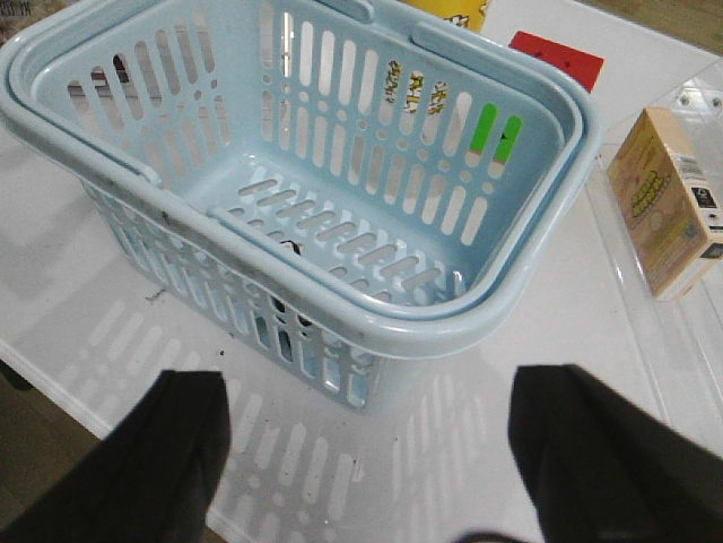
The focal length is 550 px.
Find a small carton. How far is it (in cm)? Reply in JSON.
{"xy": [669, 203], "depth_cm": 46.3}
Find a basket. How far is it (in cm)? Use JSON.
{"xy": [347, 175], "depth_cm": 49.2}
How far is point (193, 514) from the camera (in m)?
0.09
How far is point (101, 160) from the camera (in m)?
0.28
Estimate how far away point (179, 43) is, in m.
0.42
